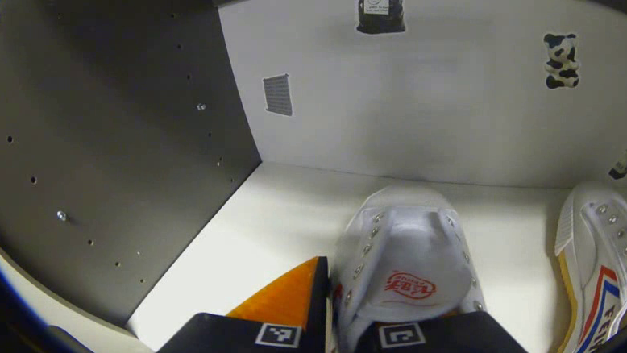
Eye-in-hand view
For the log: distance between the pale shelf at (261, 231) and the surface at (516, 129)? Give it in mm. Roughly 245 millimetres in a straight line.
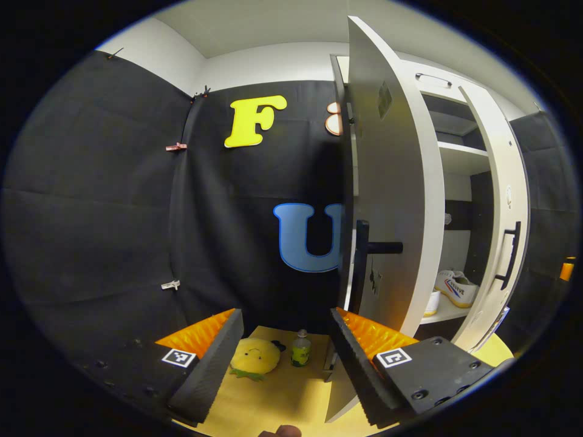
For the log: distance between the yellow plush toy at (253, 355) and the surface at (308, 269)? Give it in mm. Roughly 463 millimetres in a straight line.
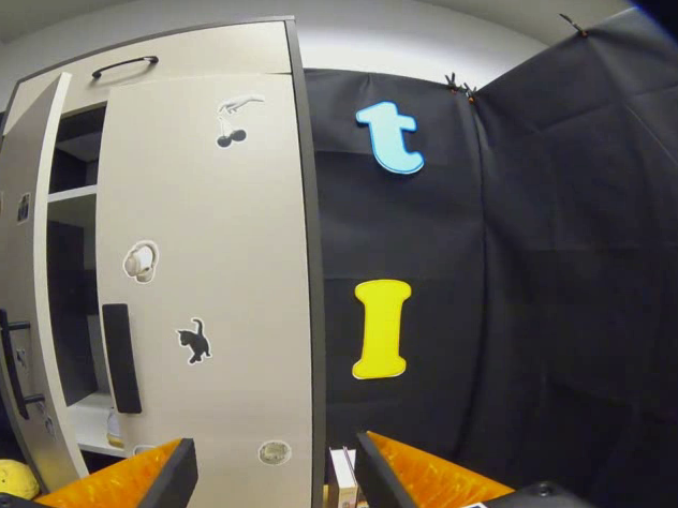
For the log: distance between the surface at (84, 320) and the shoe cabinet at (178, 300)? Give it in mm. Roughly 460 millimetres in a straight line.
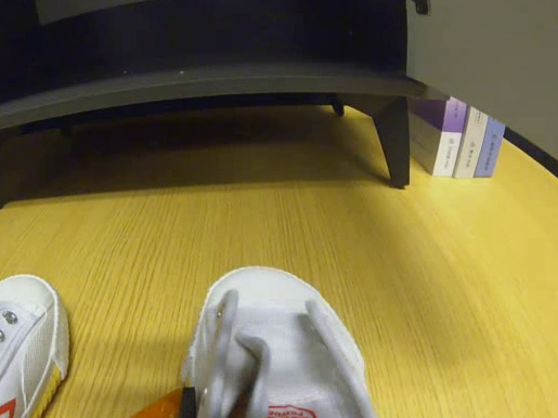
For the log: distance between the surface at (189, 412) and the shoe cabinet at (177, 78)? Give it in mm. Roughly 289 millimetres in a straight line.
